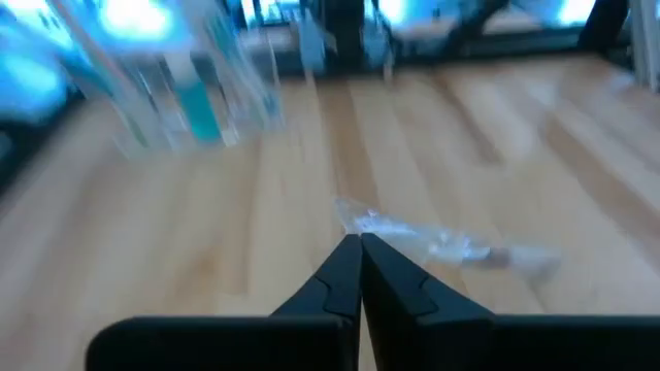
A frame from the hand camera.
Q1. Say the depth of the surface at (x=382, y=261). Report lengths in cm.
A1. approximately 8.3 cm

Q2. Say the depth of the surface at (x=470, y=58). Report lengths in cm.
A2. approximately 47.1 cm

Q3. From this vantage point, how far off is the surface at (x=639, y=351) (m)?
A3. approximately 0.036 m

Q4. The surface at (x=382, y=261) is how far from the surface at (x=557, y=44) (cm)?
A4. approximately 54.9 cm

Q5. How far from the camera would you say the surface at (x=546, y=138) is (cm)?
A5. approximately 34.8 cm

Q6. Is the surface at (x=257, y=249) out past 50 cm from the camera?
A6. no

